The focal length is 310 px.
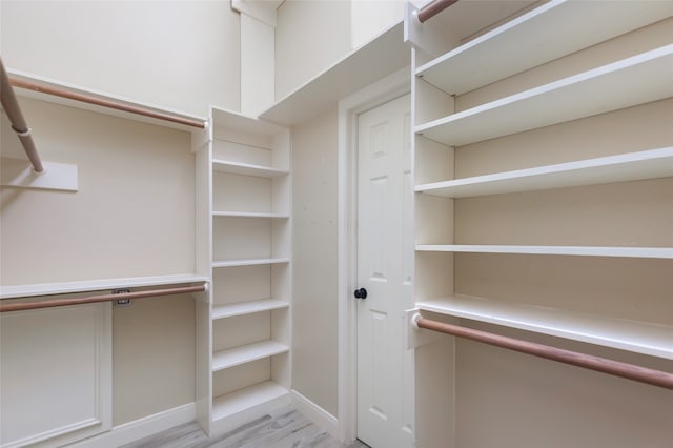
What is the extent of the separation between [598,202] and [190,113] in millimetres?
2354

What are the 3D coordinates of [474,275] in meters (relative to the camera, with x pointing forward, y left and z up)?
(1.41, -0.62, -0.23)

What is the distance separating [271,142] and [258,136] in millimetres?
127

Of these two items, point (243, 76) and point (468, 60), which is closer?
point (468, 60)

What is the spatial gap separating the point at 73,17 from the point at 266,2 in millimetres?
1321

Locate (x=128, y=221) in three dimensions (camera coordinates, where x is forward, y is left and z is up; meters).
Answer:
(2.00, 1.33, 0.02)

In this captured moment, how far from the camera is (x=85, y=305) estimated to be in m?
1.79

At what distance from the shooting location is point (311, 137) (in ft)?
7.61

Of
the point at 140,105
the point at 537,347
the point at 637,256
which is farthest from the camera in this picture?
the point at 140,105

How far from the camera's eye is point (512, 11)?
4.12 feet

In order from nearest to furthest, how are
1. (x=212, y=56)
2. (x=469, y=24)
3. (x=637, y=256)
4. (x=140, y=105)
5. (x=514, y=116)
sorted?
(x=637, y=256), (x=514, y=116), (x=469, y=24), (x=140, y=105), (x=212, y=56)

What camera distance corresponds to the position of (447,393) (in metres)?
1.44

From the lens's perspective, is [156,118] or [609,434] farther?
[156,118]

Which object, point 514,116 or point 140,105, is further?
point 140,105

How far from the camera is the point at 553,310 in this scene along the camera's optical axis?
116 centimetres

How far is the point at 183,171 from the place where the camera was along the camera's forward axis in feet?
7.28

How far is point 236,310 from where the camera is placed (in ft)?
7.25

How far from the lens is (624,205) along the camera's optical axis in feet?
3.37

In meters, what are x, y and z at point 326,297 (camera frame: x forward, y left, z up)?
(2.17, 0.07, -0.51)

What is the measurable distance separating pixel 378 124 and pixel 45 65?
6.28 feet

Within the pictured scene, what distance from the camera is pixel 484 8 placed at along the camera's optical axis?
1.24 m

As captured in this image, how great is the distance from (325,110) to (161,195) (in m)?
1.27

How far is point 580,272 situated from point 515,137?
0.58 metres
